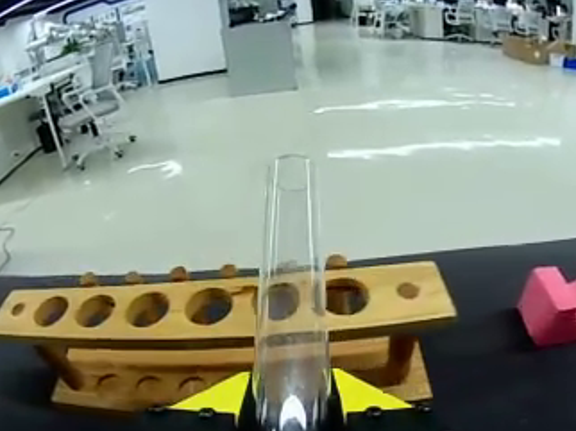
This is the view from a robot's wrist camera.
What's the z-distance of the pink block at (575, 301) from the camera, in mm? The pink block at (575, 301) lies at roughly 186 mm from the camera.
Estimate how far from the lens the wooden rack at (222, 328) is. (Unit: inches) The camera is separated from the wooden rack at (222, 328) by 6 in.
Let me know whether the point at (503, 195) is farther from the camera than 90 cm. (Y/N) Y
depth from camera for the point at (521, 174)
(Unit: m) The camera is separated from the point at (521, 174) by 1.99 m.
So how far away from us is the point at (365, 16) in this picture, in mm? The z-distance from the camera to the point at (365, 16) is 5900 mm.
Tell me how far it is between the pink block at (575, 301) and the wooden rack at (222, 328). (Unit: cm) distance from the pink block at (575, 301) to the wooden rack at (222, 328) is roughly 21 cm
